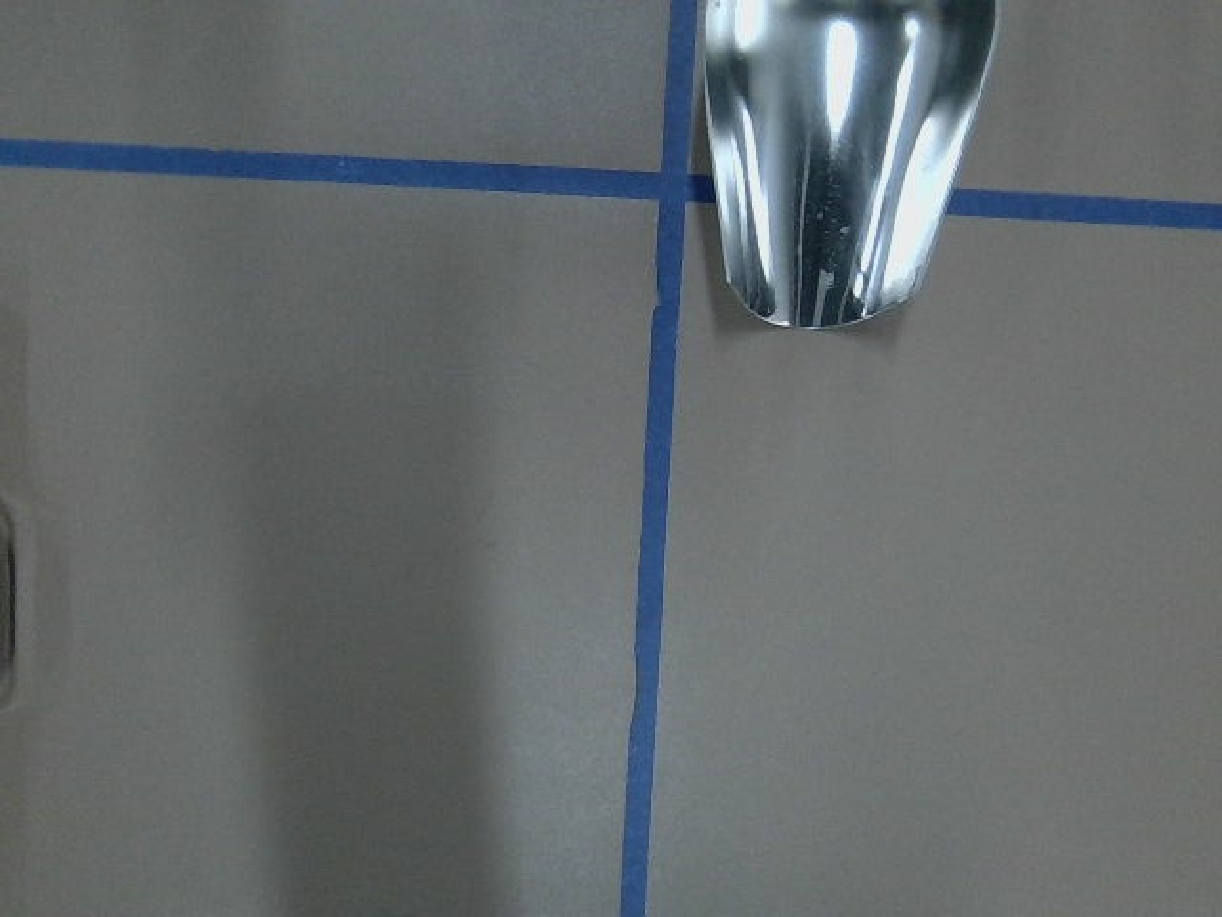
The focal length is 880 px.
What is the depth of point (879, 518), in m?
0.339
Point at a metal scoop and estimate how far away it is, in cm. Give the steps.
Position in the image: (842, 100)
Opposite edges: (715, 164), (957, 164)
Apparent size = 957 − 715 = 242 px
Physical size ≈ 8.4 cm
Depth = focal length × physical size / apparent size = 880 × 8.4 / 242 = 30.5 cm
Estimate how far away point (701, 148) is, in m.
0.327
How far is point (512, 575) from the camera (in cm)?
33.7
